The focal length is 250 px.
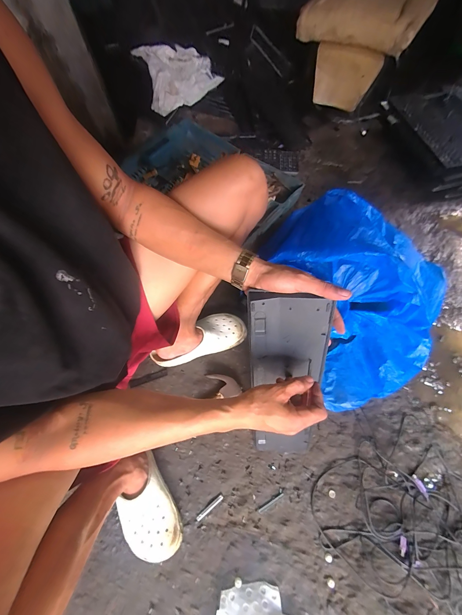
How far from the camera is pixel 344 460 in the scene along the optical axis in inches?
23.53

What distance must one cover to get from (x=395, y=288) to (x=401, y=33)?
964 mm

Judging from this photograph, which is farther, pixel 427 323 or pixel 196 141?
pixel 196 141

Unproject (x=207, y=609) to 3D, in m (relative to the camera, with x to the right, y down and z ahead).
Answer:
(-0.046, 0.585, 0.487)

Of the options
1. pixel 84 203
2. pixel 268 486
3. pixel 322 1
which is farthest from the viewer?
pixel 322 1

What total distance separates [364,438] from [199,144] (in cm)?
123.1

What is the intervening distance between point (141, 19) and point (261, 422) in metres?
1.92

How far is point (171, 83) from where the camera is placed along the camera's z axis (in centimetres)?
98.9

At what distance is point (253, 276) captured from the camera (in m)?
0.36

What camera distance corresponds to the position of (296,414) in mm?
340

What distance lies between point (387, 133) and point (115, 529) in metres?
1.55

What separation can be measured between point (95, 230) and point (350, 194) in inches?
30.70

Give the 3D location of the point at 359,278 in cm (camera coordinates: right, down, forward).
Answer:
(32.0, -7.3, 62.9)

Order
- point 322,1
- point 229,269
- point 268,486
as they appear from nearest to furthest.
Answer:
1. point 229,269
2. point 268,486
3. point 322,1

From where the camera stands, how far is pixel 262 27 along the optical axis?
131.4cm

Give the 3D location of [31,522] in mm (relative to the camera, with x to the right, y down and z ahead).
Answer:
(-228, 245, 287)

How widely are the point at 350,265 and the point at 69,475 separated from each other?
2.239ft

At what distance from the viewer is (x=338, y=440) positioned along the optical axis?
0.61 m

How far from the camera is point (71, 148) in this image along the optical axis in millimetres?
274

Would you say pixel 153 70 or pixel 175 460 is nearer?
pixel 175 460

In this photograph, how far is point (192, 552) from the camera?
52.6cm

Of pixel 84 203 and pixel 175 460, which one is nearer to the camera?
pixel 84 203

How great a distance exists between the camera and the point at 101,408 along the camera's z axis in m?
0.33
